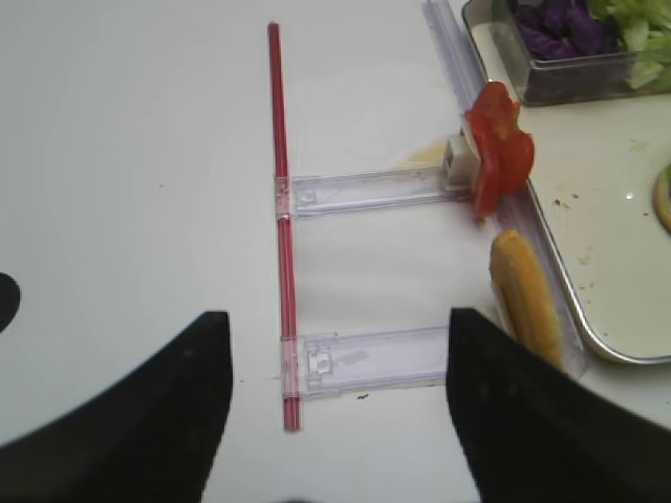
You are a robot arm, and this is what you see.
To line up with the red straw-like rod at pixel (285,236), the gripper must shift left.
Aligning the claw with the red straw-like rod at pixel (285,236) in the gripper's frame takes 37mm left and 78mm down.
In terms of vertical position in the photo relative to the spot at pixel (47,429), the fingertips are further up.
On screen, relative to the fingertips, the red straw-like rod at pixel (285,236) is higher.
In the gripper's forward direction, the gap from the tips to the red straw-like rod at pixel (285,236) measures 257mm.
